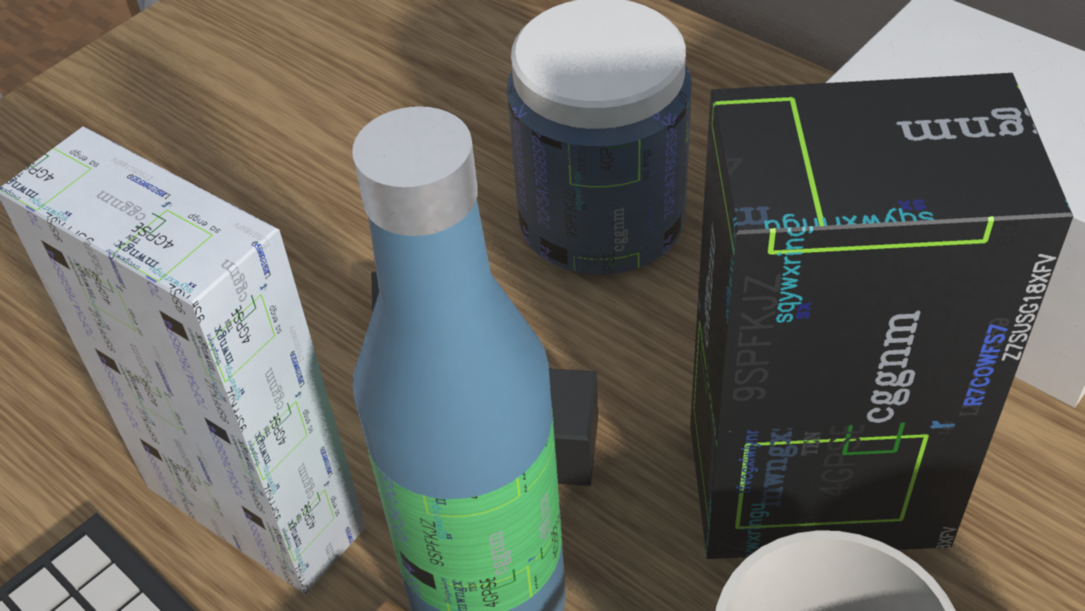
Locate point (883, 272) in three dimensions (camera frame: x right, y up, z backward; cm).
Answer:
(10.0, 1.0, -37.7)

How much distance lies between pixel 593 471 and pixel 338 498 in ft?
0.353

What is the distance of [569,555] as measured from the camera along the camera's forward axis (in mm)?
505

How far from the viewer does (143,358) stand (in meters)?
0.427

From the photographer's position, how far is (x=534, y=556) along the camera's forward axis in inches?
17.02

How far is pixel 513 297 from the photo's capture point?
1.954ft

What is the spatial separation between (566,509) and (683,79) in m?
0.188

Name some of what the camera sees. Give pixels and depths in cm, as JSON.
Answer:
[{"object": "jar", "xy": [600, 134], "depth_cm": 53.4}]

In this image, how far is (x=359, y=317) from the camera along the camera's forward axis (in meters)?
0.592

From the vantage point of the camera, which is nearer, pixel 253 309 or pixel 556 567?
pixel 253 309

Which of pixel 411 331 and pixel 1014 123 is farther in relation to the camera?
pixel 1014 123

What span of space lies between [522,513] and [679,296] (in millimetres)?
207

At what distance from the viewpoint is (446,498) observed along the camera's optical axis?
1.275 ft

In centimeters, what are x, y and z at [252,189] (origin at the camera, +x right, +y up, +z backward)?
(-14.8, 5.9, -65.3)

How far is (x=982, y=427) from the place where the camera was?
0.438 metres

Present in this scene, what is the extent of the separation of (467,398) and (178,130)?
38.6 centimetres

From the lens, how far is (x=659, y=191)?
566 millimetres

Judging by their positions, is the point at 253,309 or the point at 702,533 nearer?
the point at 253,309
